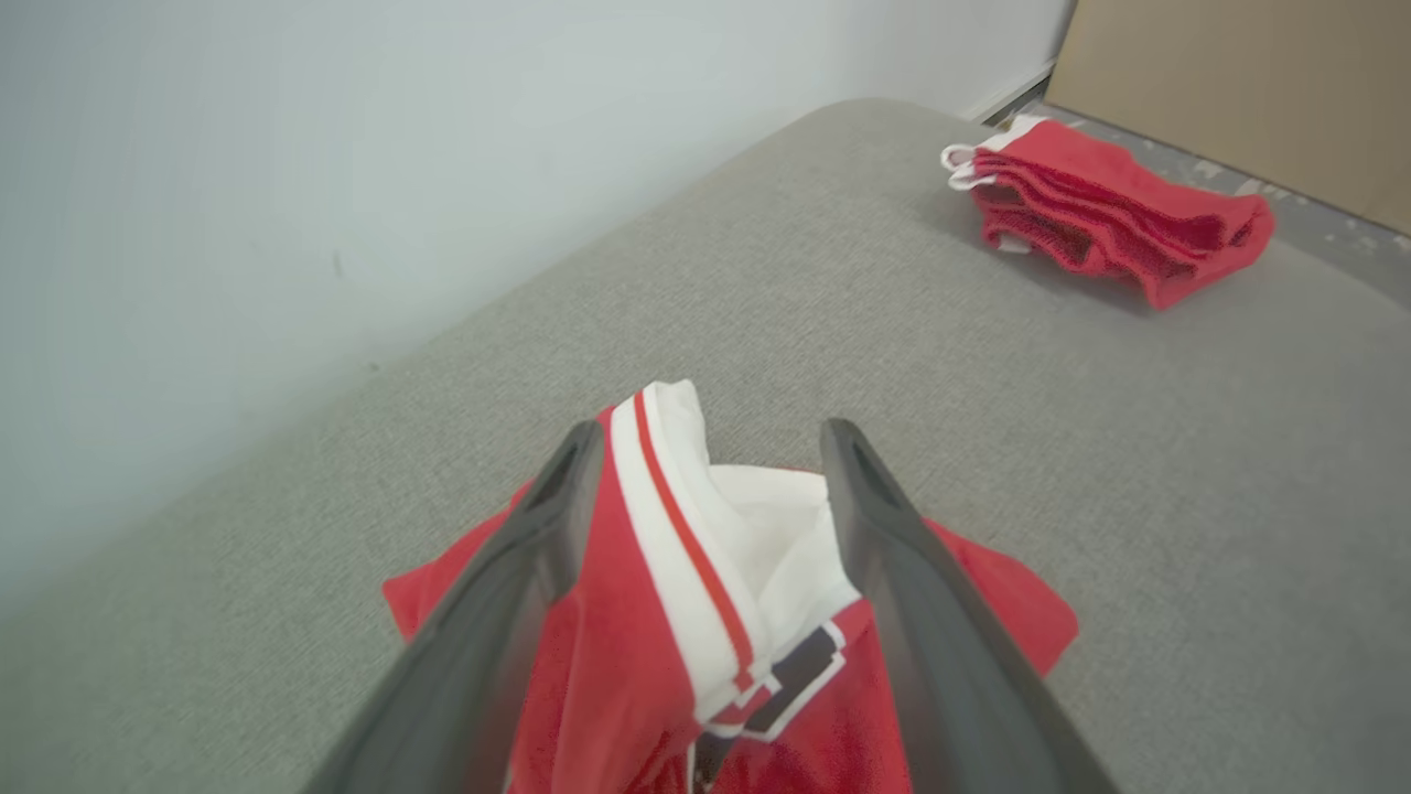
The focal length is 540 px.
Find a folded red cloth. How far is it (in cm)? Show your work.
Position in the image: (1103, 210)
Edges: (941, 152), (1246, 267)
Size in the image = √((1246 − 941)² + (267 − 152)²) = 326 px
Real size ≈ 17.5 cm
Depth = focal length × real size ÷ size in the image = 540 × 17.5 ÷ 326 = 29.0 cm
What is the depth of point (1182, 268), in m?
0.27
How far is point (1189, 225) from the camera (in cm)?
26.0
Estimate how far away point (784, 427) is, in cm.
25.6
